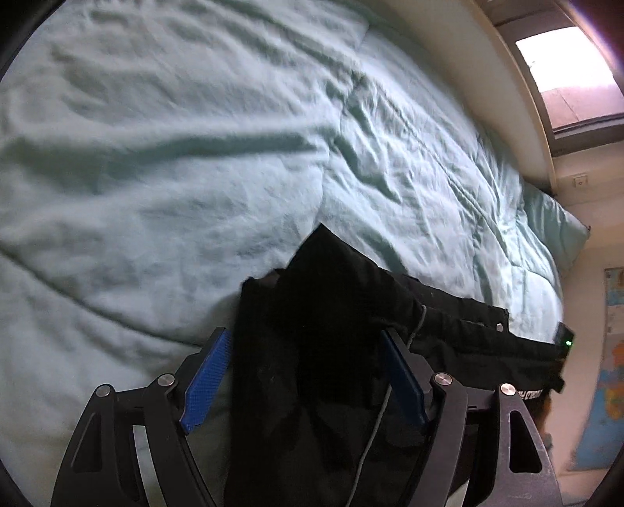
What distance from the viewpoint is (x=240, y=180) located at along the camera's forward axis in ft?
0.421

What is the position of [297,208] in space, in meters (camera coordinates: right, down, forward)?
(-0.006, -0.035, 0.149)

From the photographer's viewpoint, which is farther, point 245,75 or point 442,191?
point 442,191

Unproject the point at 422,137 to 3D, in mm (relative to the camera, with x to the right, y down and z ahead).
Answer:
(158, -174, 270)

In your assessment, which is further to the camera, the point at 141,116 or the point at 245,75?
the point at 245,75

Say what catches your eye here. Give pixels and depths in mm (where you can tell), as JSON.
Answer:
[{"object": "window", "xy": [565, 78]}, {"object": "folded black garment", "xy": [332, 351], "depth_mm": 121}]

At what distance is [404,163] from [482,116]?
52.1 centimetres

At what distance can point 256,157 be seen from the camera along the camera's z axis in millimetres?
134

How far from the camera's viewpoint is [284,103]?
0.476 ft

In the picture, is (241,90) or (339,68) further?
(339,68)

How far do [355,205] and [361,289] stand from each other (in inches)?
3.44

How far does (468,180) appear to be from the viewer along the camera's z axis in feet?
1.177

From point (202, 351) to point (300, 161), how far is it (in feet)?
0.424

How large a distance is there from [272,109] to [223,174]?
6.3cm

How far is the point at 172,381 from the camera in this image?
0.067 meters

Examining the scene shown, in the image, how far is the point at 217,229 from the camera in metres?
0.120

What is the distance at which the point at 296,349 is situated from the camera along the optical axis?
130 millimetres

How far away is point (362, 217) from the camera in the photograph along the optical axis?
0.596 ft
